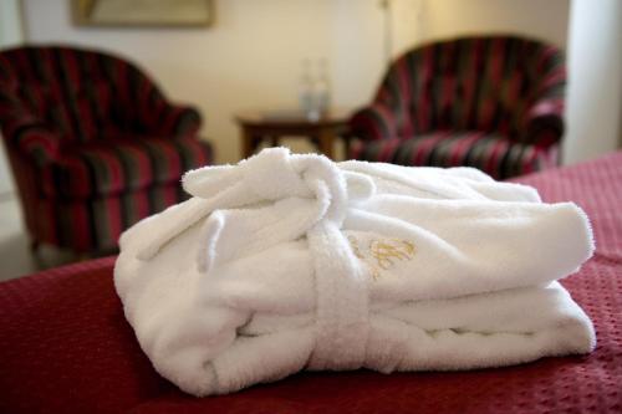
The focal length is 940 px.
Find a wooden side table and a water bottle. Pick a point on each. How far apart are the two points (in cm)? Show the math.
Wooden side table: at (292, 128), depth: about 337.7 cm
Water bottle: at (306, 91), depth: about 363.3 cm
Gap in the image plane: about 17.2 cm
Depth gap = 363.3 - 337.7 = 25.6 cm
Total distance = sqrt(gap in the image plane^2 + depth gap^2) = sqrt(17.2^2 + 25.6^2) = 30.8 cm
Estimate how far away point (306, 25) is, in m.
4.114
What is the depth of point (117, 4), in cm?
385.3
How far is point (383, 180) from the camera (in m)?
1.816
